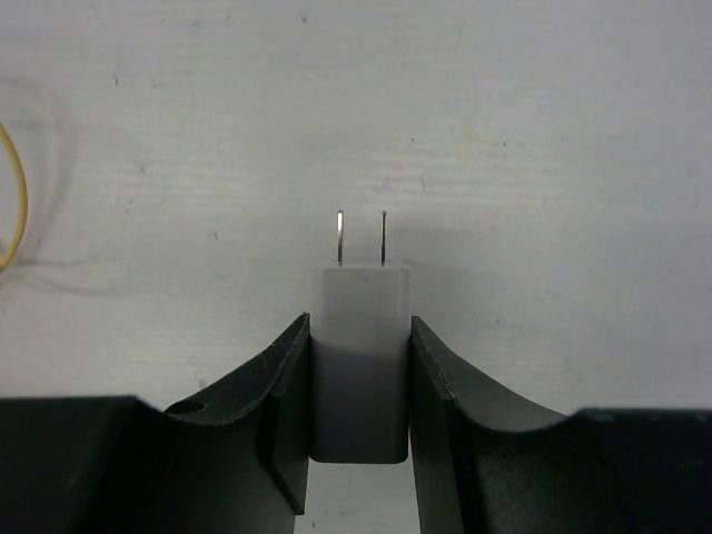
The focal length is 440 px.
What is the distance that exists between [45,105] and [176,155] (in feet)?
0.199

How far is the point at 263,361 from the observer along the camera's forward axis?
0.331ft

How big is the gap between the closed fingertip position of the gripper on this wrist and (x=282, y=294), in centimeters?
4.7

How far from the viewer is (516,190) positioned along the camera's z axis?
171 millimetres

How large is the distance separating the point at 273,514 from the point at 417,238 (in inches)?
4.65

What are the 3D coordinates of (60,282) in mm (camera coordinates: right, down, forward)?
(-133, 3, 188)

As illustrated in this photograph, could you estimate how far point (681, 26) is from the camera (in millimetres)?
161

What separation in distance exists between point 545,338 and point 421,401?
0.091m

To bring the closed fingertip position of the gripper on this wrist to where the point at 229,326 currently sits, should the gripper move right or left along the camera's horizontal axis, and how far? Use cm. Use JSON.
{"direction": "left", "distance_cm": 5.6}

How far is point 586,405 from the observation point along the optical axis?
177 millimetres

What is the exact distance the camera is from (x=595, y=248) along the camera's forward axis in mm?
171

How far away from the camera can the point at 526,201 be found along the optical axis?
171 mm

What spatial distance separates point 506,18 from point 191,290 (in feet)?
0.544

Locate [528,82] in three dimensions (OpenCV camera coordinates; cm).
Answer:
(6.3, -7.3, 16.7)

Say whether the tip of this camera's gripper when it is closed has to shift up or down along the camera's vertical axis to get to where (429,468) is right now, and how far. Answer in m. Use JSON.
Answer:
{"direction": "down", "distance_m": 0.024}

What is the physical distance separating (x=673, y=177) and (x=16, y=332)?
0.926 ft

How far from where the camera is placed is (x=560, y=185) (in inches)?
6.68

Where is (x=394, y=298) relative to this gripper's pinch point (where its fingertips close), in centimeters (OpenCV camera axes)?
(0.9, -1.1, -3.3)

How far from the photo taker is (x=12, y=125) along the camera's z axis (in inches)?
7.21

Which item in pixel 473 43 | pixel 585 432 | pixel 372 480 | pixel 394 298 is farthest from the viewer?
pixel 372 480

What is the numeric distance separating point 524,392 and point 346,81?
0.144 m

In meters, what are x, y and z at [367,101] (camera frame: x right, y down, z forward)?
(0.001, -0.068, 0.172)

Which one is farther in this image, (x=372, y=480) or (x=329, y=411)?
(x=372, y=480)

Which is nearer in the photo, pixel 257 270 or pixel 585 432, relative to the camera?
pixel 585 432

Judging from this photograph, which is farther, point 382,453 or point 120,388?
point 120,388

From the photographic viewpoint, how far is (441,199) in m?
0.173

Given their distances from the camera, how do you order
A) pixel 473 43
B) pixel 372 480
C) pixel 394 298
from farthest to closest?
pixel 372 480 > pixel 473 43 > pixel 394 298
